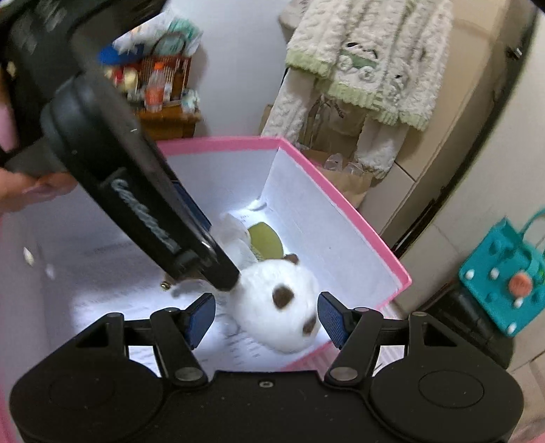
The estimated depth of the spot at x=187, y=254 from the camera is 3.9 inches.
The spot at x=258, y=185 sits 12.7 inches from the camera.
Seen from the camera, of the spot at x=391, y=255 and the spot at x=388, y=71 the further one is the spot at x=388, y=71.
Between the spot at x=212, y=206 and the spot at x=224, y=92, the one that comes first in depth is the spot at x=212, y=206.
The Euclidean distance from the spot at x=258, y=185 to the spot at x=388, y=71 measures 26.3 inches.
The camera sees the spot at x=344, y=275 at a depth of 9.5 inches.
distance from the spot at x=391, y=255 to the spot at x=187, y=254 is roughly 6.5 inches
